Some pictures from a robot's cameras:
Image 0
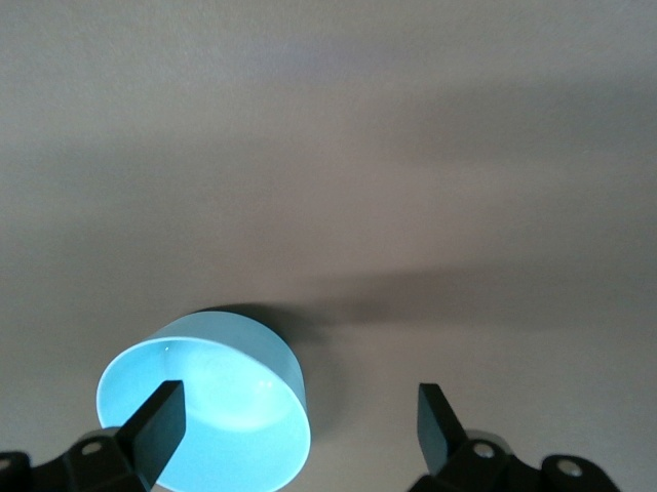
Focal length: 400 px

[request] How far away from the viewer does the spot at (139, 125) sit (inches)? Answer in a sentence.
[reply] It's roughly 7.8 inches from the lens.
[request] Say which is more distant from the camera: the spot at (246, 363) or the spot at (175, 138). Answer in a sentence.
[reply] It's the spot at (246, 363).
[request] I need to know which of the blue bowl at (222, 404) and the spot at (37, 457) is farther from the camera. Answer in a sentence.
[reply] The spot at (37, 457) is farther.
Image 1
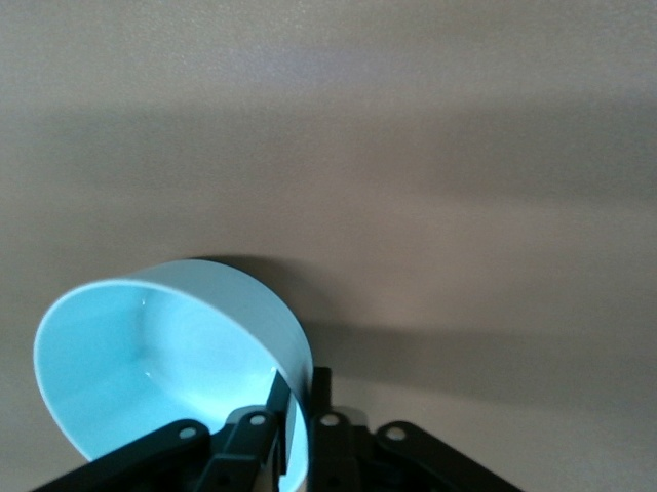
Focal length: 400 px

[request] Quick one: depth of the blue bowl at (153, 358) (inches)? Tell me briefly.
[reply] Estimated at 7.8 inches.
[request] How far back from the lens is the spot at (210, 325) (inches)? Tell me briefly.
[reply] 7.4 inches.
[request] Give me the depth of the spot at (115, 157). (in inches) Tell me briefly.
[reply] Around 6.6 inches.
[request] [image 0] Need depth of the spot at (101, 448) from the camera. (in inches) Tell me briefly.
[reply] Somewhere near 4.1 inches.
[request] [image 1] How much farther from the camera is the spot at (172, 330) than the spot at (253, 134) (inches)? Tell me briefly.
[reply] Around 1.7 inches deeper.
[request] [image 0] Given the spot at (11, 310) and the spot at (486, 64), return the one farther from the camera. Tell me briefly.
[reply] Probably the spot at (11, 310).
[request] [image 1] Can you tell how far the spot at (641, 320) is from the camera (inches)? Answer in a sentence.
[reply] I'd estimate 5.7 inches.
